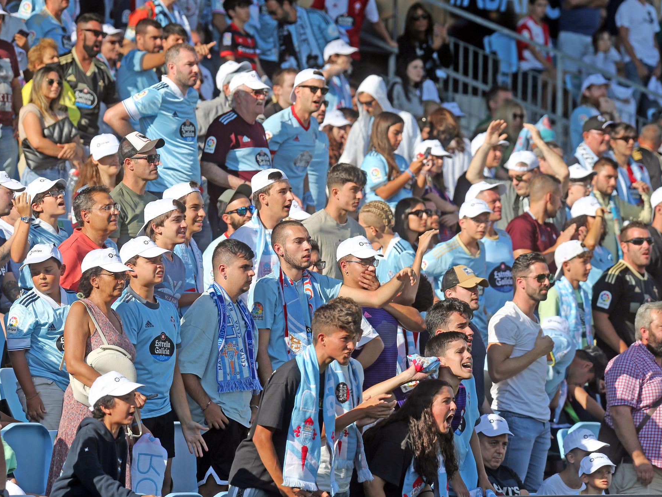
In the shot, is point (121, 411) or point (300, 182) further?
point (300, 182)

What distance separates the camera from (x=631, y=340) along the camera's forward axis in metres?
17.6

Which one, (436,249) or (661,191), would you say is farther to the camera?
(661,191)

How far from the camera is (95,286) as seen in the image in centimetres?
1178

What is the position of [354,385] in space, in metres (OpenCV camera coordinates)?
(0.12, 0.70, 11.41)

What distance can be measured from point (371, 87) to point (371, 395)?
10.4 meters

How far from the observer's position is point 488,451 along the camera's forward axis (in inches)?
554

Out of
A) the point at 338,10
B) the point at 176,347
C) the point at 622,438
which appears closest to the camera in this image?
the point at 176,347

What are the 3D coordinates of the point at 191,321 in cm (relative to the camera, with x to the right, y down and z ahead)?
(-78, 41, 1253)

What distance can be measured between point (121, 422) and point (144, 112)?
6.94 metres

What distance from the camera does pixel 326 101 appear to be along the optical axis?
19.0 m

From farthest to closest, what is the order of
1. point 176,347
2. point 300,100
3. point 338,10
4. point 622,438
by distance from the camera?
point 338,10 > point 300,100 > point 622,438 > point 176,347

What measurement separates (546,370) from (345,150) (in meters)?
5.84

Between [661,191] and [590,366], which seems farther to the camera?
[661,191]

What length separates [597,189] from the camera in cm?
2130

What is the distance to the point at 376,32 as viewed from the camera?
28.2m

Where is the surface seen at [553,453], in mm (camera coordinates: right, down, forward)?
(1610, 1486, 16151)

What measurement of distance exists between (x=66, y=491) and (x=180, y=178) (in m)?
7.24

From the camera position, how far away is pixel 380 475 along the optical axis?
11429 millimetres

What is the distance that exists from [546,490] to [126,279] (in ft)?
12.7

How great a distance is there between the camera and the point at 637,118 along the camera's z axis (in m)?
30.8

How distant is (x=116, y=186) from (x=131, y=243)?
3.01 m

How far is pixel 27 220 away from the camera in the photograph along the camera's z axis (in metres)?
14.3
